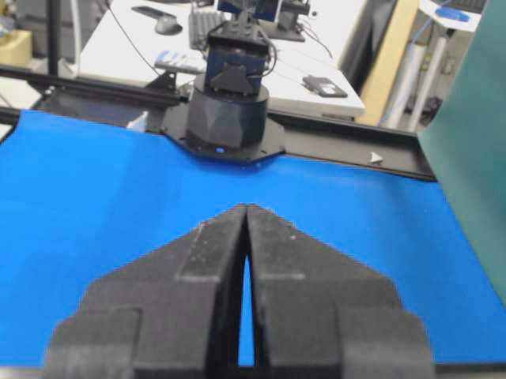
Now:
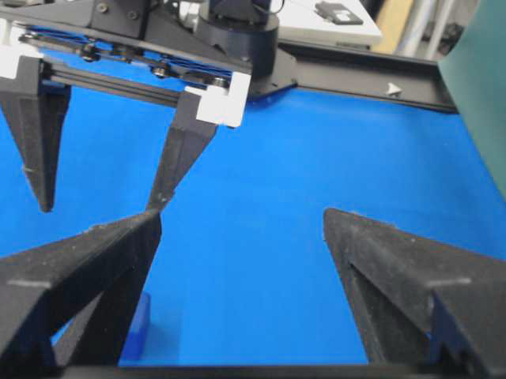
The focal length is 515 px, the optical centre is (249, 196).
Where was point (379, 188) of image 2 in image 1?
[361, 250]
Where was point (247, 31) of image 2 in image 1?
[240, 101]
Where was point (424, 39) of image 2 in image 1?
[406, 111]
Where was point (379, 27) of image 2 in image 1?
[363, 100]
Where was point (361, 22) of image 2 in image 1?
[346, 95]
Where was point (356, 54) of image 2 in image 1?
[342, 125]
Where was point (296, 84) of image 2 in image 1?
[283, 152]
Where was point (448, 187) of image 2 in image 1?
[428, 251]
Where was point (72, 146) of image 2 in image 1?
[70, 204]
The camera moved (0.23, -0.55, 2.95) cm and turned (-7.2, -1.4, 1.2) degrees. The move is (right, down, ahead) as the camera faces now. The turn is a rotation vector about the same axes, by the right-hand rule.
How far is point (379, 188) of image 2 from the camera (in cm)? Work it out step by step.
Same point in image 1: (361, 250)
Lens distortion: small
Corrected for the turn = (361, 250) rotated by (7.2, 1.4, -1.2) degrees = (374, 183)
Parallax in x = 374 - 379 = -5 px, too small to triangulate
Depth ≈ 62.1 cm
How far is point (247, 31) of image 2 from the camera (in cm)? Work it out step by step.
Same point in image 1: (240, 101)
Lens distortion: small
Corrected for the turn = (240, 101) rotated by (7.2, 1.4, -1.2) degrees = (250, 32)
Parallax in x = 250 - 247 = 3 px, too small to triangulate
Depth ≈ 69.9 cm
